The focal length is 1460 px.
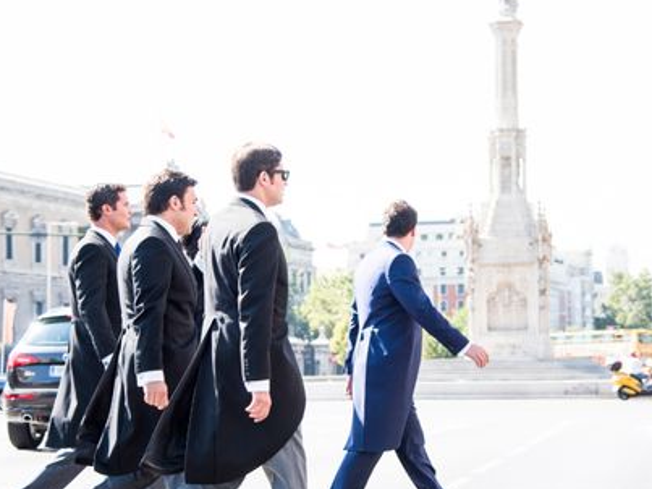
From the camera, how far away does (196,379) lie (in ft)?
21.4

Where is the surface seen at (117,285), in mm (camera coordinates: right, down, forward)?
(-1171, 233, 8287)

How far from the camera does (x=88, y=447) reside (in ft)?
24.7

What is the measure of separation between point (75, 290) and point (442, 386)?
4278 cm

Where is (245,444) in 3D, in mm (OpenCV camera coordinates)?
(-351, 866, 6348)

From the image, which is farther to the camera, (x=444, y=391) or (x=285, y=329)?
(x=444, y=391)

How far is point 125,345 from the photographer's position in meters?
6.98

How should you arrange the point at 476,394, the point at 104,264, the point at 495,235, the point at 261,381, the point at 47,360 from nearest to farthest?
1. the point at 261,381
2. the point at 104,264
3. the point at 47,360
4. the point at 476,394
5. the point at 495,235

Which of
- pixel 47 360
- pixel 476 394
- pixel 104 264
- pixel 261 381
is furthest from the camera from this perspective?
pixel 476 394

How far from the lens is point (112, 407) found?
6.95 meters

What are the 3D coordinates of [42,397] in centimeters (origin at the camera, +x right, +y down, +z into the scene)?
(-358, 194, 1869)

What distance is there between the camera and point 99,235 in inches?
330

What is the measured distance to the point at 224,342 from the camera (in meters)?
6.49

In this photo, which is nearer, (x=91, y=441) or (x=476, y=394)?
(x=91, y=441)

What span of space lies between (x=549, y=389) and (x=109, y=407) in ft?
141

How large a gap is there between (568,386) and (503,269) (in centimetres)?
1201

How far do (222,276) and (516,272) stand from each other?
54300 millimetres

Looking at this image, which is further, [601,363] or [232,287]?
[601,363]

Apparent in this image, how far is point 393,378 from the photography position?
889cm

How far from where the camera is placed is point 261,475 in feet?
48.4

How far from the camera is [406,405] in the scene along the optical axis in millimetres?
8992

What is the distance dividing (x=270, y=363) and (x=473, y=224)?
2126 inches

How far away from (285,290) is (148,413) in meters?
0.93
